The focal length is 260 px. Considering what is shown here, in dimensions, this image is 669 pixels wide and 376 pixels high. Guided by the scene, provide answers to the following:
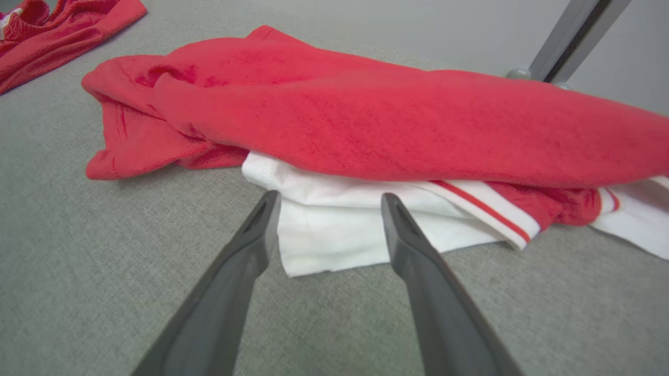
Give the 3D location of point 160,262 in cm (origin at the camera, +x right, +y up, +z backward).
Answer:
(-9.5, -4.3, -13.8)

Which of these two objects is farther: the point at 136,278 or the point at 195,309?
the point at 136,278

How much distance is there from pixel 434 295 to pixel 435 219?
0.08 metres

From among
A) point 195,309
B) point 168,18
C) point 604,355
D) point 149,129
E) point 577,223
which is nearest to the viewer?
point 195,309

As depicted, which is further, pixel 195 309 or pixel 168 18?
pixel 168 18

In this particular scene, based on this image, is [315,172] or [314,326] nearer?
[314,326]

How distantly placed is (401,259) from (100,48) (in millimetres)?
385

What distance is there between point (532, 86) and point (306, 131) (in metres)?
0.12

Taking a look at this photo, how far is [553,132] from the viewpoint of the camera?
0.401ft

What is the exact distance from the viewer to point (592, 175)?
12.1cm

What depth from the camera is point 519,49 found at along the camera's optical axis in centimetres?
42.1

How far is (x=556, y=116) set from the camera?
121 millimetres

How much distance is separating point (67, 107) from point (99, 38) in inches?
4.58

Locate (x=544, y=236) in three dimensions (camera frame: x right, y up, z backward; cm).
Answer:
(12.3, -3.0, -14.5)

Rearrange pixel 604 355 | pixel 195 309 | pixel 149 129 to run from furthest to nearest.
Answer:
pixel 149 129 > pixel 604 355 > pixel 195 309

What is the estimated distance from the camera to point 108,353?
4.57 inches

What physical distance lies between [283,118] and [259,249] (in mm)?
81

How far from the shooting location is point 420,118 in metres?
0.13

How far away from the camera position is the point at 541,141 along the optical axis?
4.88 inches

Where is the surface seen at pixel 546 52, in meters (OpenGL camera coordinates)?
(0.351, 0.217, -0.404)

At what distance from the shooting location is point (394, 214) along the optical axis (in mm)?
92

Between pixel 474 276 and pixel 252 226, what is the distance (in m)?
0.12

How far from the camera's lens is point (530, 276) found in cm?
13.2
